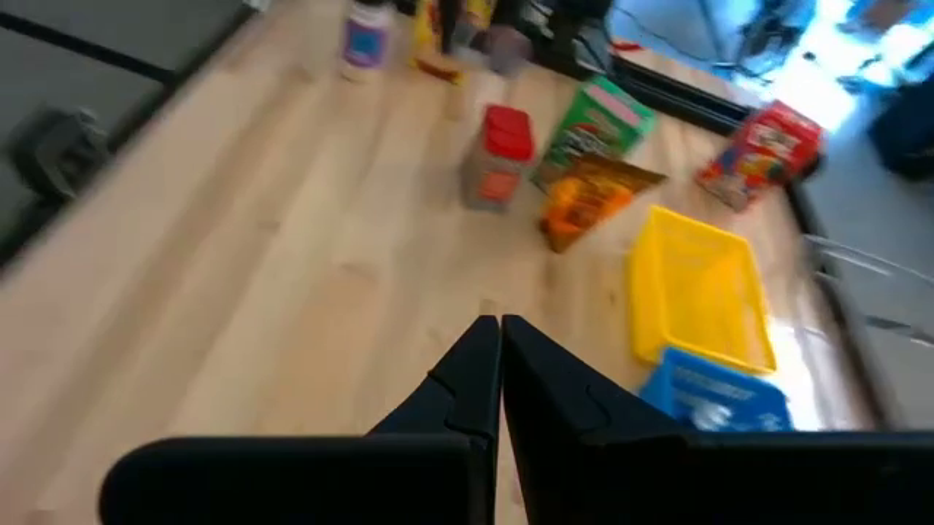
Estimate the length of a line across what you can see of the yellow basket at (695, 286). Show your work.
Real size ≈ 11.8 cm
Edge pixels: (630, 281), (762, 295)
Apparent size = √((762 − 630)² + (295 − 281)²) = 133 px
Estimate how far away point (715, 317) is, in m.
0.46
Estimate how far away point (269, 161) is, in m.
0.43
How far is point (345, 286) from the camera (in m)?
0.38
